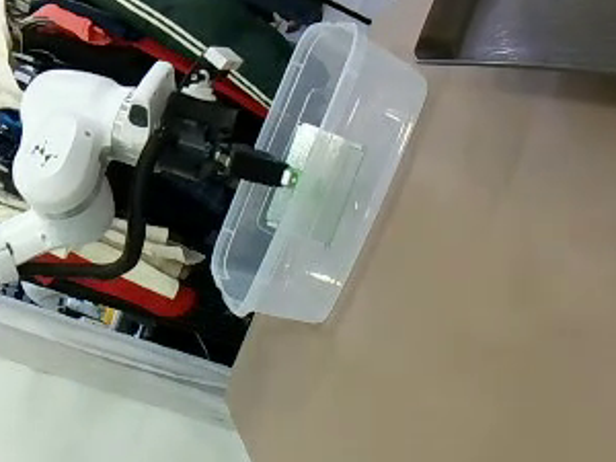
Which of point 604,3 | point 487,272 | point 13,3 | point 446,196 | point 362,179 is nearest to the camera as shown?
point 604,3

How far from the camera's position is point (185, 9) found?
1.79m

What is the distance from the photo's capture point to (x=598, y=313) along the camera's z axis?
0.44 m

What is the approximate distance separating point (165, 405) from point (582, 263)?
169.7 cm

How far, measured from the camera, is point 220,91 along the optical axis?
6.124 ft

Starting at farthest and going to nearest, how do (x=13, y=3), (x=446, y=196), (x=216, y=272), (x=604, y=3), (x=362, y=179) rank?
(x=13, y=3) → (x=216, y=272) → (x=362, y=179) → (x=446, y=196) → (x=604, y=3)

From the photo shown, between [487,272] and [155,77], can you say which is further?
[155,77]

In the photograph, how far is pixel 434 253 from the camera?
0.66m

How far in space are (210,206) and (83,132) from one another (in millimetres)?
1293

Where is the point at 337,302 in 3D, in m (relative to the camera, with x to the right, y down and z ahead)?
(0.033, 0.077, 0.804)

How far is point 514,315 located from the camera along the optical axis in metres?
0.53

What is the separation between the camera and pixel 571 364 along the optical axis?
451 millimetres

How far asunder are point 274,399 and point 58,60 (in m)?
1.32

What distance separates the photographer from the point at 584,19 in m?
0.51

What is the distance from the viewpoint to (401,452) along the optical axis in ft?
1.93

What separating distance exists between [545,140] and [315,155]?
23.7cm

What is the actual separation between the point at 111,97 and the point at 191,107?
0.285 ft

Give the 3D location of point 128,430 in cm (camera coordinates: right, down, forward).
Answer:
(-49.1, 55.3, 196.5)

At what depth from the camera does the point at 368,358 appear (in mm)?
696

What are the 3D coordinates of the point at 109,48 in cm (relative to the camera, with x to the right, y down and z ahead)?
(-48.9, -47.1, 180.1)

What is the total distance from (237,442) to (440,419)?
5.259 feet

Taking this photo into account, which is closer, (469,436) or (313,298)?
(469,436)

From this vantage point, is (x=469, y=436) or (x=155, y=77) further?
(x=155, y=77)
